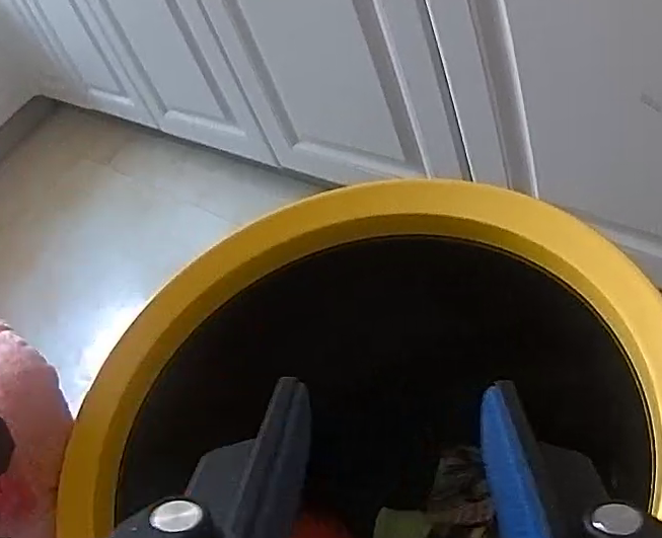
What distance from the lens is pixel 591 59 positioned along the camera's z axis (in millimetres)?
495

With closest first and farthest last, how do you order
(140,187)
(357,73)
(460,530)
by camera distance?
(460,530) < (357,73) < (140,187)

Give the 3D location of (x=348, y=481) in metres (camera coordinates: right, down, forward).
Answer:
(0.010, 0.146, 0.410)

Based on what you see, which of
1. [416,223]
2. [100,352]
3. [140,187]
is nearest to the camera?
[416,223]

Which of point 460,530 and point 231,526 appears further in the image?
point 460,530

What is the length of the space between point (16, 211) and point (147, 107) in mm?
567

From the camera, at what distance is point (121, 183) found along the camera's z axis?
4.612 feet

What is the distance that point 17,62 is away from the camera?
1670 millimetres

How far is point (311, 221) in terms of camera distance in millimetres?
315

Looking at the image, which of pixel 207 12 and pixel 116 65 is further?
pixel 116 65

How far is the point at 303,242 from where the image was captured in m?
0.316

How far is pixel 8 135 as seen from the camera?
1.782 metres

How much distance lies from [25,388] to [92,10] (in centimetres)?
104.5

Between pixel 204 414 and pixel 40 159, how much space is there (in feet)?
5.293

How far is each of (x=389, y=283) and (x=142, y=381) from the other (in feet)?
0.450

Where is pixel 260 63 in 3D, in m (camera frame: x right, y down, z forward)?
(-0.106, -0.293, 0.856)

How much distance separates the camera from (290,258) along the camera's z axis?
1.051ft

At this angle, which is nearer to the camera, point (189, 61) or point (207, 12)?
point (207, 12)

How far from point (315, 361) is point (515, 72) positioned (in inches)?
14.71

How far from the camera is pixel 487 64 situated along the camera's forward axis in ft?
1.919

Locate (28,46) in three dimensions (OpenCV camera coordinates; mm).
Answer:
(-854, -603, 1505)

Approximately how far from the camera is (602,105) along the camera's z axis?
525mm

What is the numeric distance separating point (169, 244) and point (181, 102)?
0.904ft
